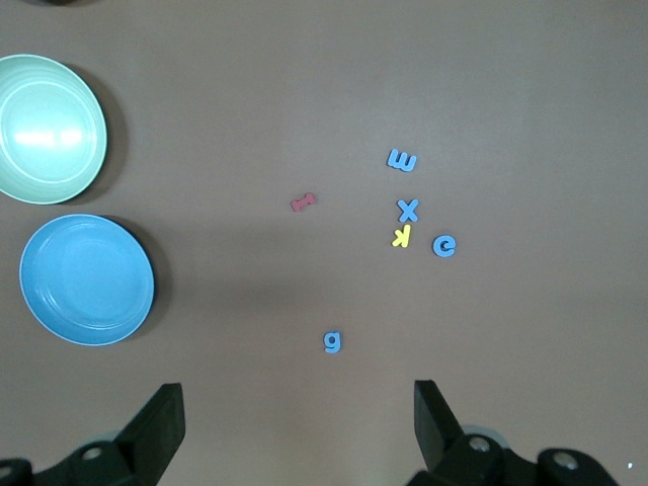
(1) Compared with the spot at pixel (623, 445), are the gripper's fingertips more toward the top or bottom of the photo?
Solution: The gripper's fingertips are closer to the top edge than the spot at pixel (623, 445).
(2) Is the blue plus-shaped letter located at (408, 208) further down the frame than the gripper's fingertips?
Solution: No.
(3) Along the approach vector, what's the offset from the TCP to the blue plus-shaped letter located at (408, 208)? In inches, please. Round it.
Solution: 16 inches more.
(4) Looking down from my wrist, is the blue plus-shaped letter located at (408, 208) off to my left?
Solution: No
